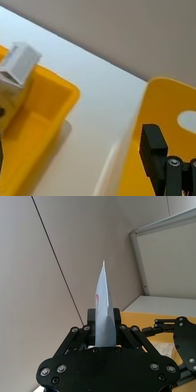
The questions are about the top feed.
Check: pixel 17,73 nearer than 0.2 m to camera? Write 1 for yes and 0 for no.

0

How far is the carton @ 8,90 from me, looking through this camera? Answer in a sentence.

The carton @ 8,90 has a depth from the camera of 0.335 m.

